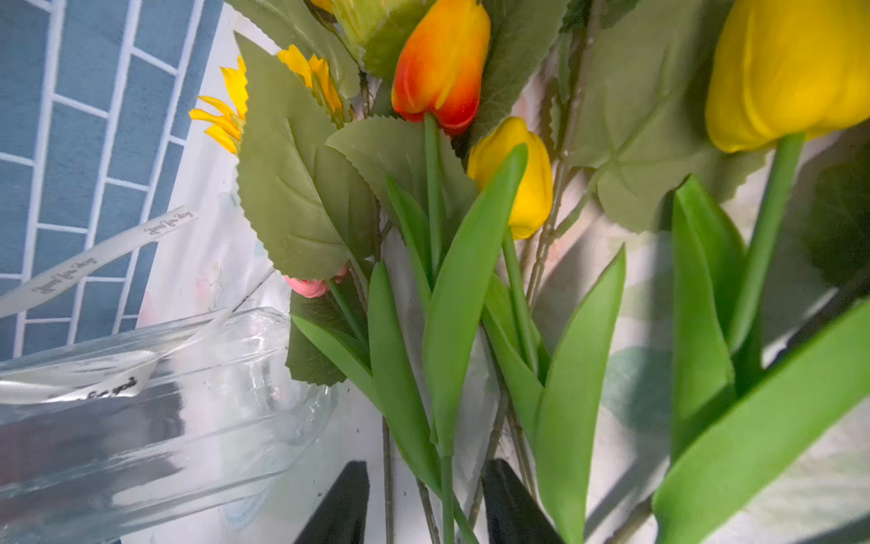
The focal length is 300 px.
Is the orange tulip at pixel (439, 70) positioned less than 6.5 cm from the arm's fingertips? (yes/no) No.
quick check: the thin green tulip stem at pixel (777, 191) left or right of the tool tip Right.
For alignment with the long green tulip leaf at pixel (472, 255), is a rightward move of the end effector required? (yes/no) Yes.
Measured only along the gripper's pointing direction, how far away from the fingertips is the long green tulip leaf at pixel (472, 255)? 4 cm.
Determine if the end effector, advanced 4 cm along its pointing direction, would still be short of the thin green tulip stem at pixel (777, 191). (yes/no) No.
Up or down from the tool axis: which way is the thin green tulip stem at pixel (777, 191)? Up.
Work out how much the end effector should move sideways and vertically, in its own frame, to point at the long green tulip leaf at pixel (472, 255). 2 cm to the right, 5 cm up.
